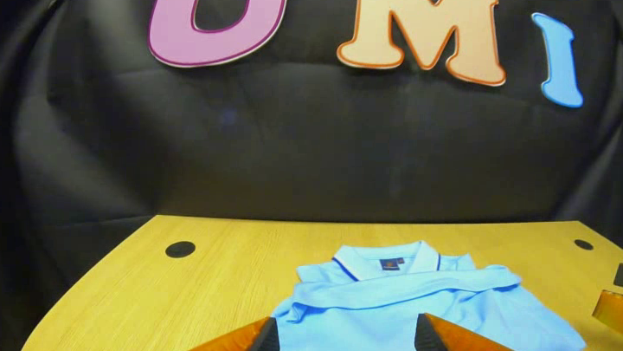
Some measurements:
larger camera distance the light blue polo shirt at pixel 382,341 or the spot at 252,162:
The spot at 252,162
depth diff the spot at 505,97 - the wooden table at pixel 157,297:
13.9 cm
the spot at 499,281 or the spot at 341,27 in front:
The spot at 499,281
camera-to-spot at 478,70 distance:
41.4 cm
distance the light blue polo shirt at pixel 382,341 to the wooden table at pixel 157,297:
28.5 cm
the spot at 303,93 camera depth:
44.7 cm
the spot at 258,124 z distance from camera:
46.7 cm
